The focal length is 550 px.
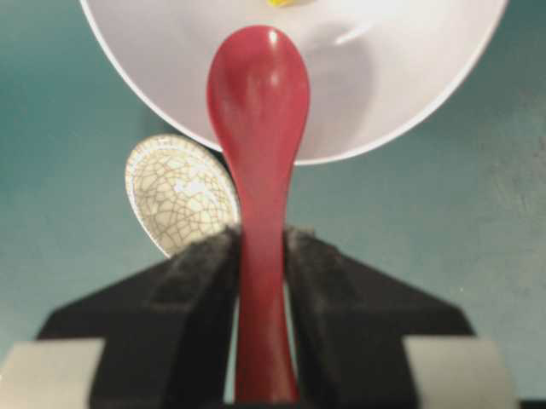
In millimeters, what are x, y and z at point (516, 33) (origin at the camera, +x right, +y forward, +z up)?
(97, 218, 71)

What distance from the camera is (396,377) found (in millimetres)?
73

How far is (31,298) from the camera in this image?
39.3 cm

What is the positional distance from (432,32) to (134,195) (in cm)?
16.6

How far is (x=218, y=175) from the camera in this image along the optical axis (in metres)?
0.272

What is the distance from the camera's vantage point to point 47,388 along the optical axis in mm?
70

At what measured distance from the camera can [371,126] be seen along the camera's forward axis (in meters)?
0.194

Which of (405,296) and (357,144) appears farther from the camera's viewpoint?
(357,144)

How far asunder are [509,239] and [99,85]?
0.722 feet

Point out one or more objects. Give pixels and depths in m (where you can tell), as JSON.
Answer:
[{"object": "block", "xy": [280, 2]}, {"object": "bowl", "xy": [402, 76], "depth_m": 0.195}, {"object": "spoon", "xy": [258, 111]}]

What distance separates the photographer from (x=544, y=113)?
8.88 inches

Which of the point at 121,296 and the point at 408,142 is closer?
the point at 121,296

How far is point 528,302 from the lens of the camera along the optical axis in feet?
0.867

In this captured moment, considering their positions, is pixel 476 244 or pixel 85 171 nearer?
pixel 476 244

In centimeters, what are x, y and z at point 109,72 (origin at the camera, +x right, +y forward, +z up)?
(-8.4, 29.0, 7.4)

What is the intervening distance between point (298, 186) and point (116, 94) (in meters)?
0.108

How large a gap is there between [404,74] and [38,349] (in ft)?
0.516

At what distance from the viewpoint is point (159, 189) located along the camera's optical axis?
0.287 m
